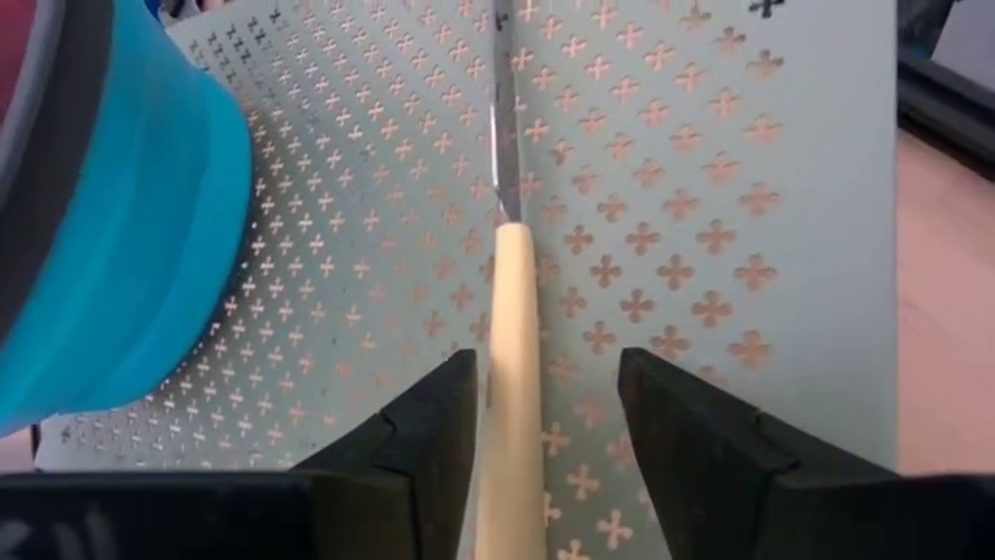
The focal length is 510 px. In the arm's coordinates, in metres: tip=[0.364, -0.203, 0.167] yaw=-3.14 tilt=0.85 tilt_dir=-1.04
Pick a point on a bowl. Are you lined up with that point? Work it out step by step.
Bowl: at (108, 234)
Spot straight below the gripper: (572, 377)
Offset right in the image ≈ -0.101 m
Offset up in the image ≈ 0.036 m
Image right, in the arm's axes = (cos(yaw), sin(yaw)) = (cos(-3.14), sin(-3.14)) = (-1.000, -0.002)
Image up, in the arm's axes = (-sin(yaw), cos(yaw)) = (0.002, -1.000)
Move = offset right × image right + offset up × image up = -0.101 × (-1.000, -0.002) + 0.036 × (0.002, -1.000) = (0.101, -0.036) m
Goal = tip + move = (0.364, -0.203) + (0.101, -0.036) = (0.465, -0.239) m
Distance to move = √(0.101² + (-0.036)²) = 0.107 m
Lined up (within 0.02 m)? 0.107 ≥ 0.02, so no
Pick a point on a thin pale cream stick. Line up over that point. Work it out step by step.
Thin pale cream stick: at (513, 358)
Spot straight below the gripper: (572, 377)
Offset right in the image ≈ -0.009 m
Offset up in the image ≈ 0.003 m
Image right, in the arm's axes = (cos(yaw), sin(yaw)) = (cos(-3.14), sin(-3.14)) = (-1.000, -0.002)
Image up, in the arm's axes = (-sin(yaw), cos(yaw)) = (0.002, -1.000)
Move = offset right × image right + offset up × image up = -0.009 × (-1.000, -0.002) + 0.003 × (0.002, -1.000) = (0.009, -0.003) m
Goal = tip + move = (0.364, -0.203) + (0.009, -0.003) = (0.373, -0.206) m
Distance to move = √(0.009² + (-0.003)²) = 0.009 m
Already lined up (within 0.02 m)? 0.009 < 0.02, so yes
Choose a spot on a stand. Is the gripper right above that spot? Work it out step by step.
Stand: at (715, 234)
Spot straight below the gripper: (572, 377)
Offset right in the image ≈ 0.036 m
Offset up in the image ≈ 0.028 m
Image right, in the arm's axes = (cos(yaw), sin(yaw)) = (cos(-3.14), sin(-3.14)) = (-1.000, -0.002)
Image up, in the arm's axes = (-sin(yaw), cos(yaw)) = (0.002, -1.000)
Move = offset right × image right + offset up × image up = 0.036 × (-1.000, -0.002) + 0.028 × (0.002, -1.000) = (-0.036, -0.028) m
Goal = tip + move = (0.364, -0.203) + (-0.036, -0.028) = (0.328, -0.231) m
Distance to move = √((-0.036)² + (-0.028)²) = 0.046 m
Lined up (within 0.02 m)? 0.046 ≥ 0.02, so no
